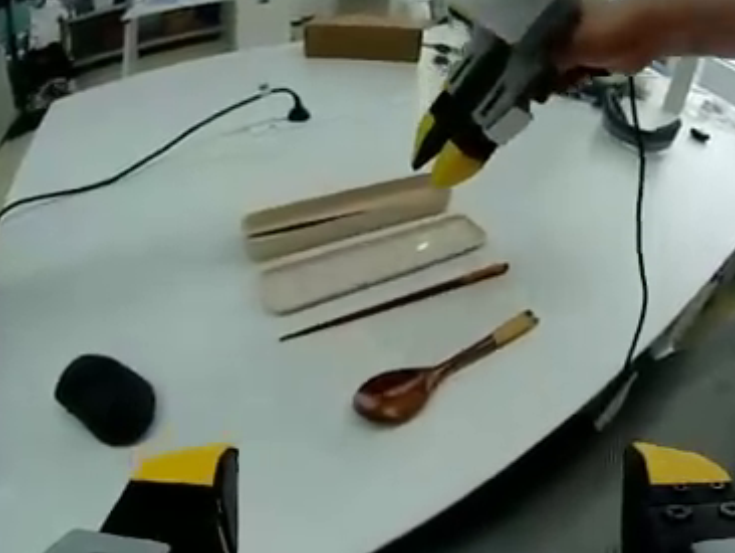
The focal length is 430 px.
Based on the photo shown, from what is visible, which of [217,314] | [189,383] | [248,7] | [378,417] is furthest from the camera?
[248,7]

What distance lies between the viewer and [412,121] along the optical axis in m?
0.682

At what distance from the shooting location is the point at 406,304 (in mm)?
379

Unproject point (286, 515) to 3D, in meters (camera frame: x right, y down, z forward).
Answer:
(-0.059, 0.154, 0.243)

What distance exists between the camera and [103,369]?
0.962 feet

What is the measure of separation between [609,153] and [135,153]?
0.814 metres

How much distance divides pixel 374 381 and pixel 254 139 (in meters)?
0.462

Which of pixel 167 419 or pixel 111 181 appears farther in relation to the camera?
pixel 111 181

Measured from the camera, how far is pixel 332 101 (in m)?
0.746

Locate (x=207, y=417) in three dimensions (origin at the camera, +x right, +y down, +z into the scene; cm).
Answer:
(-12.4, 10.5, 29.4)

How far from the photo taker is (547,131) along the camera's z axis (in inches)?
27.20

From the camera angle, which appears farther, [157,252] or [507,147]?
[507,147]

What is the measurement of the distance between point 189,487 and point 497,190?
1.692ft

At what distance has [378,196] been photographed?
0.479 m

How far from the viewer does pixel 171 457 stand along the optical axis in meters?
0.098

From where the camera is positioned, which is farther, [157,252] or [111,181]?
[111,181]

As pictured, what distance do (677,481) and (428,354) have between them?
0.877 feet

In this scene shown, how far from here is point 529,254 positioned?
1.419ft

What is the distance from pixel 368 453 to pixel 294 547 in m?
0.086

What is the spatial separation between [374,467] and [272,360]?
0.119 meters

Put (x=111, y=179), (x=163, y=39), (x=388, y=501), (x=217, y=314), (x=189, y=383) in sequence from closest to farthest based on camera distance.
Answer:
(x=388, y=501)
(x=189, y=383)
(x=217, y=314)
(x=111, y=179)
(x=163, y=39)

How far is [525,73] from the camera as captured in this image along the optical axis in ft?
0.786

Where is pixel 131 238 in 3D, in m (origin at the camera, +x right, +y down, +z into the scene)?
(-0.281, -0.040, 0.445)
